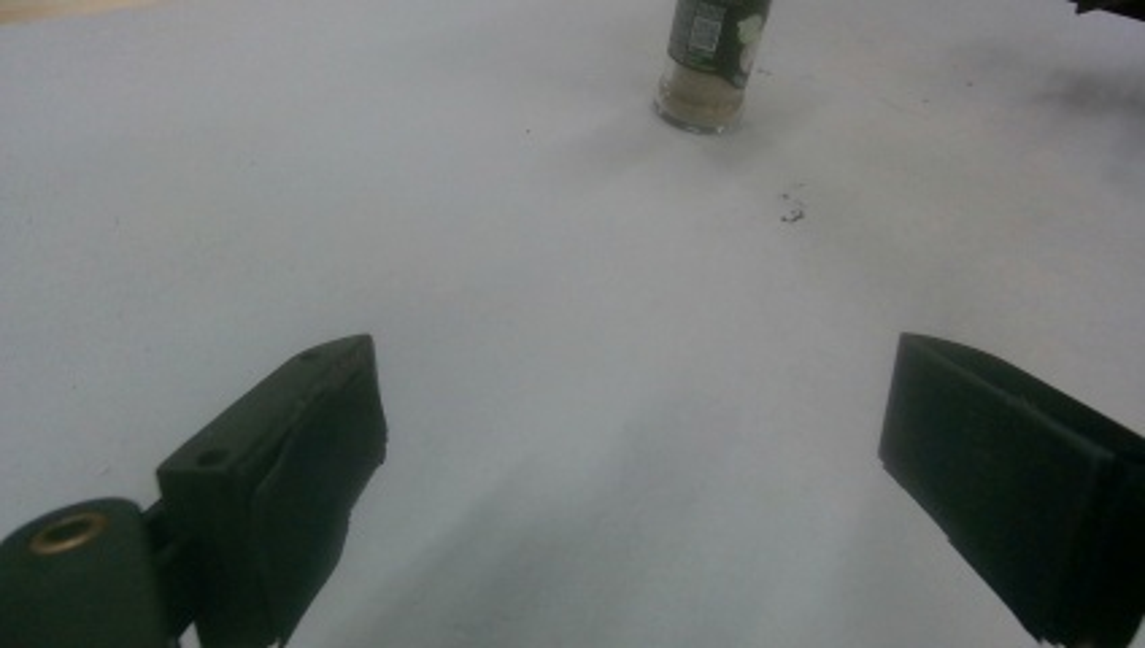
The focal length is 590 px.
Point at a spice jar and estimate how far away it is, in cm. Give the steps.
Location: (684, 103)
Endpoints: (669, 51), (748, 70)
Span in the image = sqrt((748 - 669)**2 + (70 - 51)**2) = 81 px
True span ~ 3.4 cm
Depth = focal length * true span / span in the image = 590 * 3.4 / 81 = 24.8 cm
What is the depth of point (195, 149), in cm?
22.2
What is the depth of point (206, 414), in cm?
14.8
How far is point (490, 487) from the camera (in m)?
0.142
